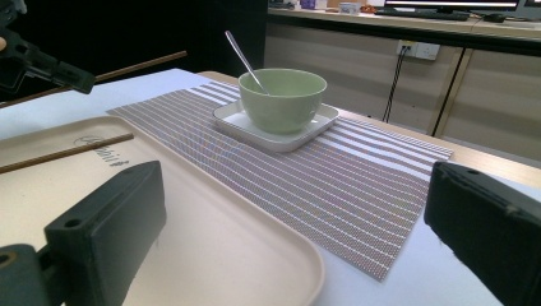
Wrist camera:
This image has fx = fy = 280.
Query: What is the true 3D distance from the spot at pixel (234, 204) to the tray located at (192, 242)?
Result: 5.2 centimetres
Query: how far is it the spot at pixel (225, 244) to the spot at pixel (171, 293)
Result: 5.1 centimetres
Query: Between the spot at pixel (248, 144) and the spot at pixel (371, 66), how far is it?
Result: 127.3 centimetres
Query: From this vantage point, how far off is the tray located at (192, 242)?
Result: 21.8 centimetres
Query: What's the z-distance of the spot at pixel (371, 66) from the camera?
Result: 142.3 centimetres
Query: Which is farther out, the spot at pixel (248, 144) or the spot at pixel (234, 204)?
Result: the spot at pixel (248, 144)
